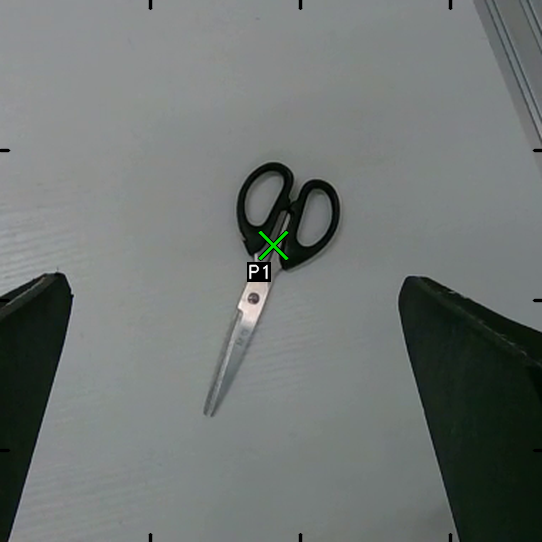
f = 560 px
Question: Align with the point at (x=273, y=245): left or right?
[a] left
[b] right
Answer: b

